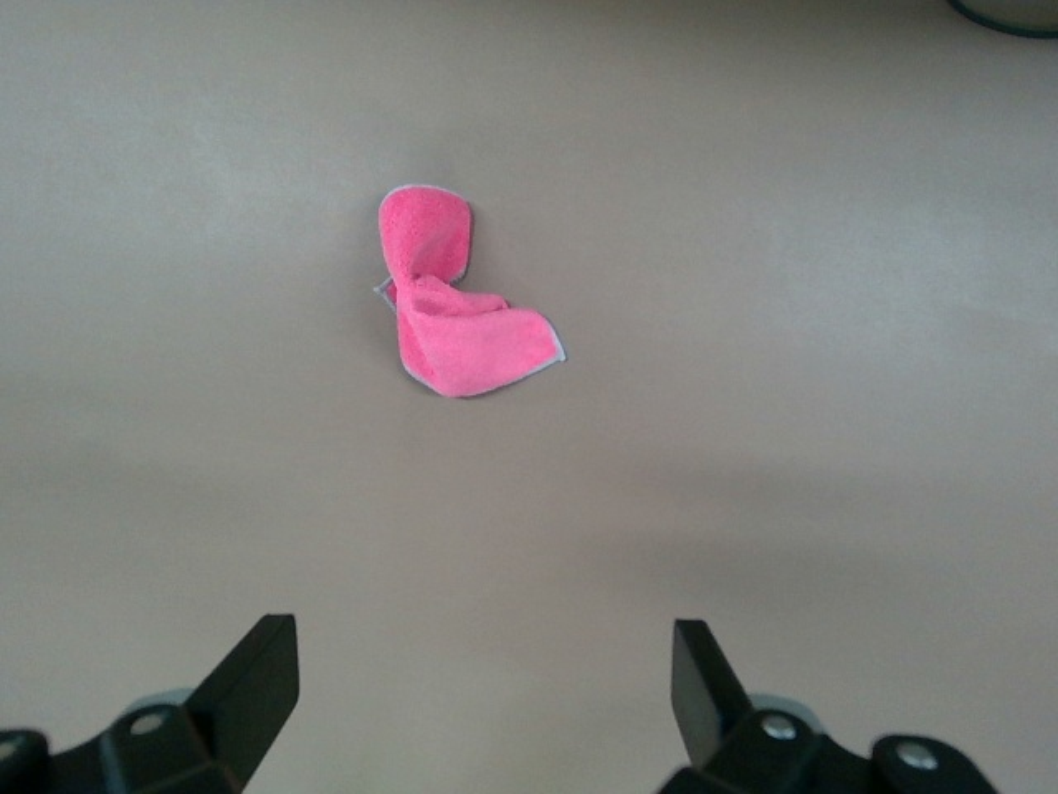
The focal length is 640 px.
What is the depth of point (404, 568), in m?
0.584
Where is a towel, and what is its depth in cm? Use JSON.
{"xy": [465, 343], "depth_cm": 48.2}
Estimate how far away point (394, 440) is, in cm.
56.5
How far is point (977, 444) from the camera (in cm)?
58.0
